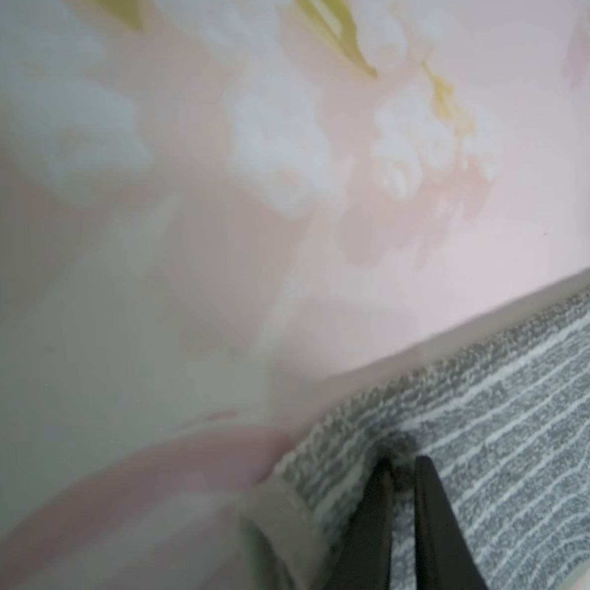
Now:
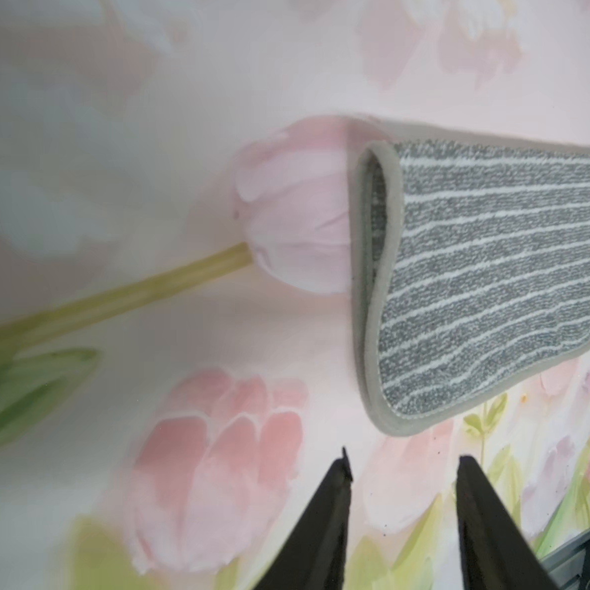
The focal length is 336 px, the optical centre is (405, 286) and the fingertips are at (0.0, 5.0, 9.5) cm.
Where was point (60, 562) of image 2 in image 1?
out of view
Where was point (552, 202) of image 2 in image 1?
[569, 376]
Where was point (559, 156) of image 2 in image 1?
[574, 319]
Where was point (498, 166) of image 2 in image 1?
[479, 395]
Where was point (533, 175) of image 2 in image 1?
[537, 371]
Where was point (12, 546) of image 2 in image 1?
out of view
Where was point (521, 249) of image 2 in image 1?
[538, 458]
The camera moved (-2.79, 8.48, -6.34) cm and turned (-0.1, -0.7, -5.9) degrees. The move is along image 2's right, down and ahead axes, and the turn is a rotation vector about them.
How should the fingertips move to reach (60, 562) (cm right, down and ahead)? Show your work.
Same point in image 1: out of view, so can't triangulate
Depth ≈ 10.1 cm
Right of the camera ≈ -10.4 cm
Down from the camera ≈ 7.8 cm
Offset = (right, down, depth) - fingertips = (-10.4, 7.8, 10.1) - (0.0, 5.0, 9.5) = (-10.4, 2.8, 0.6) cm
Between the fingers? no
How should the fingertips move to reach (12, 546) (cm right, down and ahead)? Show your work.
Same point in image 1: out of view, so can't triangulate
Depth ≈ 9.5 cm
Right of the camera ≈ -11.1 cm
Down from the camera ≈ 6.9 cm
Offset = (right, down, depth) - fingertips = (-11.1, 6.9, 9.5) - (0.0, 5.0, 9.5) = (-11.1, 1.9, 0.0) cm
Between the fingers? no
